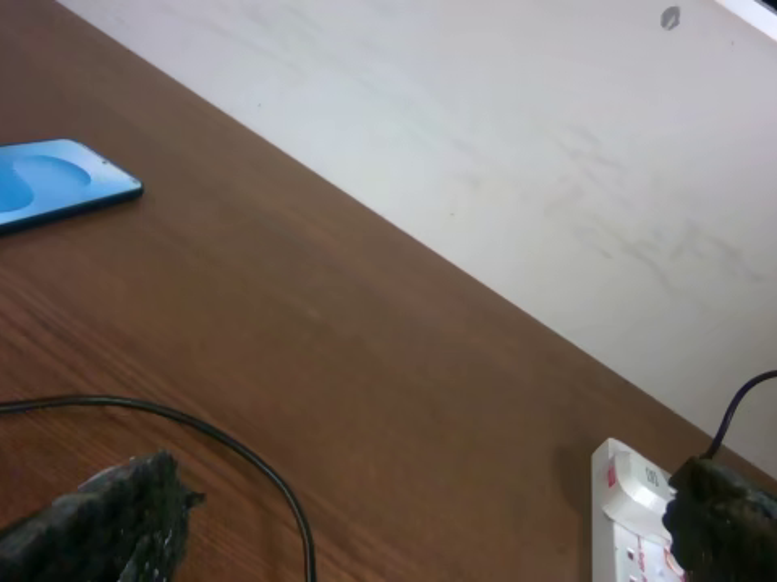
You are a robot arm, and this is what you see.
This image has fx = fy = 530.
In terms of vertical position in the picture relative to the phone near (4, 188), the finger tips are further down.
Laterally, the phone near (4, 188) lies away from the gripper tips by 27.8 cm left.
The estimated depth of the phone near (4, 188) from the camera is 33.3 cm.
